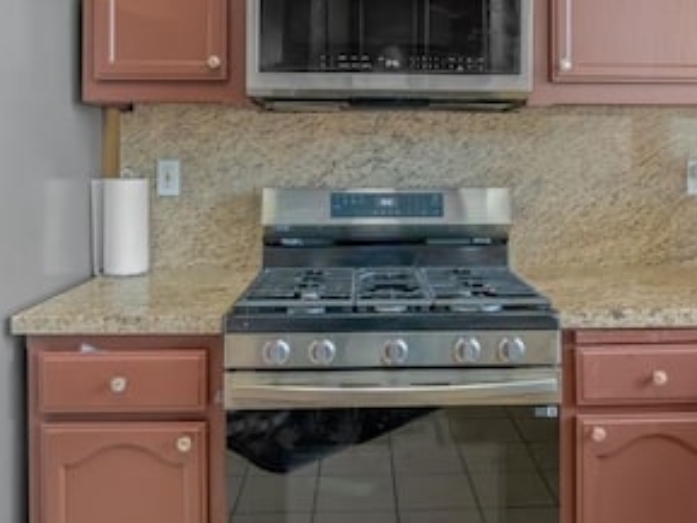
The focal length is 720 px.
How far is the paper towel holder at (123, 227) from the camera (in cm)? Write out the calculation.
Edges: (120, 176), (122, 276)
Real size ≈ 29.7 cm
Apparent size = sqrt((122 - 120)^2 + (276 - 176)^2) = 100 px
Distance = focal length * real size / apparent size = 720 * 29.7 / 100 = 213.8 cm
